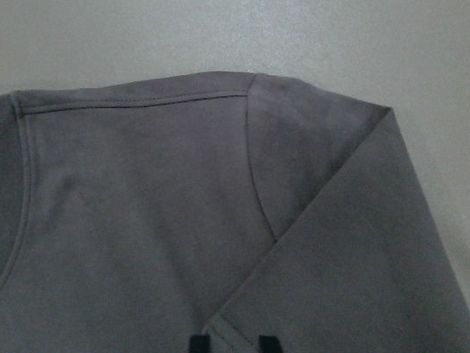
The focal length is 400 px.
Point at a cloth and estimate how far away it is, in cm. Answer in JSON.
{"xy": [235, 208], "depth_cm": 19.8}
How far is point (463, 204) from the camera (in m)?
0.183
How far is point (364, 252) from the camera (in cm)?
18.2
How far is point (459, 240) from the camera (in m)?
0.180
